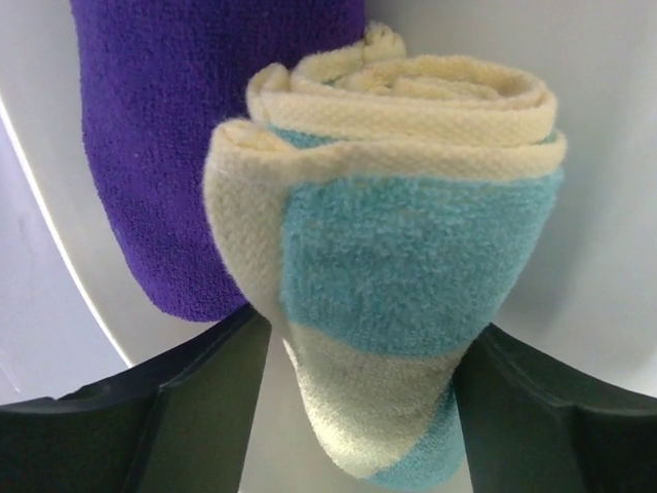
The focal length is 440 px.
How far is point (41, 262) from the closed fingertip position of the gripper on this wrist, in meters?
0.13

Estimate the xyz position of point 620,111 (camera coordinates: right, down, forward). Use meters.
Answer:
(0.066, -0.031, 0.094)

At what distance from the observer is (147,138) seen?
0.11 m

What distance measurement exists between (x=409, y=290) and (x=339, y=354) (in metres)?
0.03

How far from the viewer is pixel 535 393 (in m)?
0.07

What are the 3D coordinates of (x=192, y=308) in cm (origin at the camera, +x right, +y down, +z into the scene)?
(-4.2, 1.9, 14.2)

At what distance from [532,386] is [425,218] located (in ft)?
0.12

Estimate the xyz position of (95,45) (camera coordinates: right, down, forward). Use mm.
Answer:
(-50, -43, 99)

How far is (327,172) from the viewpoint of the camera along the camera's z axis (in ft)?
0.24

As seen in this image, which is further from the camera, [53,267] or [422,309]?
[53,267]

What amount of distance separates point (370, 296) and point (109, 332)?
15.9cm

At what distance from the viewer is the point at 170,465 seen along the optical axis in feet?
0.25

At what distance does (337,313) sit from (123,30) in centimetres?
7.2

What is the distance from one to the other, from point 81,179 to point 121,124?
0.215ft

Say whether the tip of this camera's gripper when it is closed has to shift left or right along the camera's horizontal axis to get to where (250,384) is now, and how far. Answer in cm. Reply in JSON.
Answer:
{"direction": "left", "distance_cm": 3.2}

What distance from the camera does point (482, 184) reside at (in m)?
0.07

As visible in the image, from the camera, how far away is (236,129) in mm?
82

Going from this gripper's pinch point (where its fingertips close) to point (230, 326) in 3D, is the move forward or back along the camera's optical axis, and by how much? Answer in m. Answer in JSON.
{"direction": "back", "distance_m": 0.032}

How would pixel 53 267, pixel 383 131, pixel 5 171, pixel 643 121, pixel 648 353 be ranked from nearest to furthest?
pixel 383 131, pixel 643 121, pixel 648 353, pixel 5 171, pixel 53 267

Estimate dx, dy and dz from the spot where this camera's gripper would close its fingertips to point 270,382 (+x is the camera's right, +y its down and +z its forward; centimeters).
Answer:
(-3.3, 3.4, 3.1)

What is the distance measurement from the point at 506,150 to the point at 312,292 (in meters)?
0.04

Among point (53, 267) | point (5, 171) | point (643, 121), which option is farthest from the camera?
point (53, 267)

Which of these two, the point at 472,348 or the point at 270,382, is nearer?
the point at 472,348

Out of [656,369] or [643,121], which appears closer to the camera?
[643,121]

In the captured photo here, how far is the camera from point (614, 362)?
12.3cm

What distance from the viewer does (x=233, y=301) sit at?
0.14 m

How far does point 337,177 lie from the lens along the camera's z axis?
7.4 cm
